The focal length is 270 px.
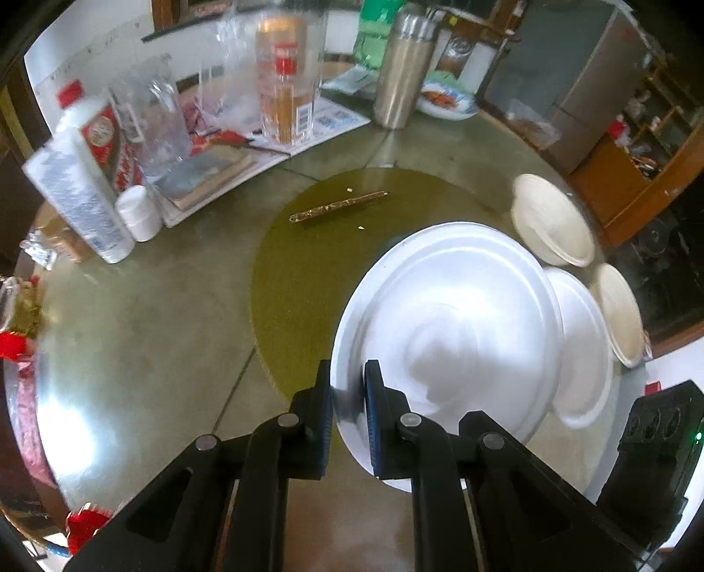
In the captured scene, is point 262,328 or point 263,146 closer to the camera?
point 262,328

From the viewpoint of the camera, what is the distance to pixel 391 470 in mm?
63

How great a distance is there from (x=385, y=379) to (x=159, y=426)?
0.678 feet

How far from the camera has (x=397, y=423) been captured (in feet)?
0.249

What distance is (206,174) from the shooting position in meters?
0.248

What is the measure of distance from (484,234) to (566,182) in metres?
0.576

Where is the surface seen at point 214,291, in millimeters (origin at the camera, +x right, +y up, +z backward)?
(-125, 6, -229)

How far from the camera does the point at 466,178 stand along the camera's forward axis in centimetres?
33.4

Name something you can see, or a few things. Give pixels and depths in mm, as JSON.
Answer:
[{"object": "white plate", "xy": [449, 326], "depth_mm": 143}]

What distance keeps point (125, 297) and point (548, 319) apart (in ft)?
1.168

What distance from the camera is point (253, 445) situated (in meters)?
0.065

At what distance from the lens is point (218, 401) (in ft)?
0.647

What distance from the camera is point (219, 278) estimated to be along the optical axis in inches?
9.19

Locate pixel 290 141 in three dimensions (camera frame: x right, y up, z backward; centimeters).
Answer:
(-7.3, 19.3, -29.0)

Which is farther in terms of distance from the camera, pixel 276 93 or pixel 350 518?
pixel 276 93

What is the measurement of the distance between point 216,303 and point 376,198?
19.5cm

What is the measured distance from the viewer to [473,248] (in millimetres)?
126

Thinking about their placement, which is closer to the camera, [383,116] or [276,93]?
[276,93]
